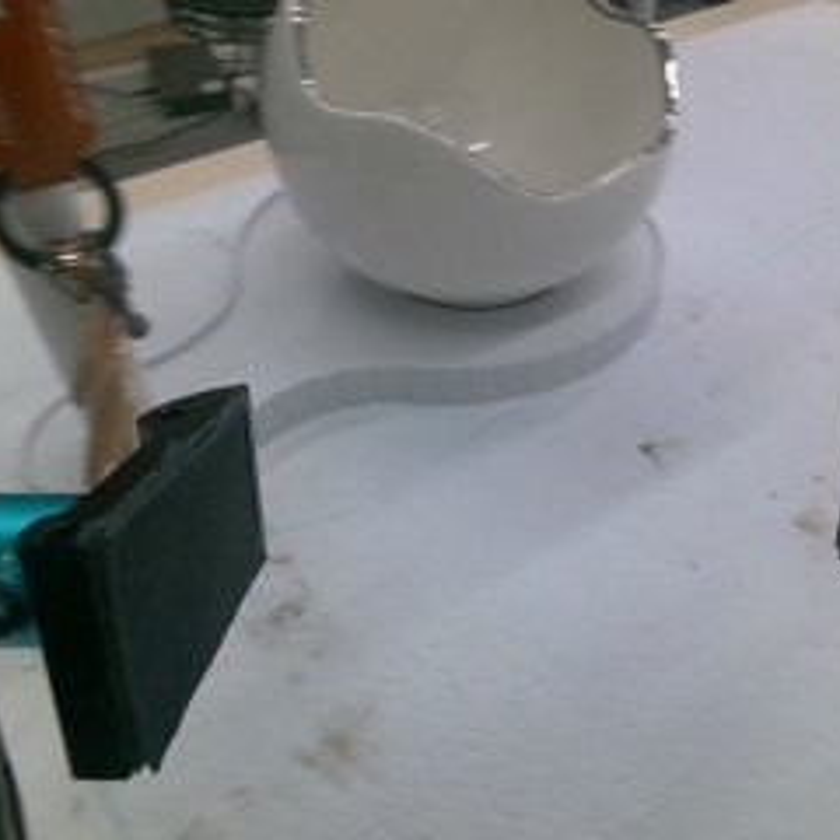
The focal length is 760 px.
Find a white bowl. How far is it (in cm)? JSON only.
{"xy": [474, 113], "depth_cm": 30.7}
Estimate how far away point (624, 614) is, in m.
0.194
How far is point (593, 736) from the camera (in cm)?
17.1
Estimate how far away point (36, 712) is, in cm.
17.3
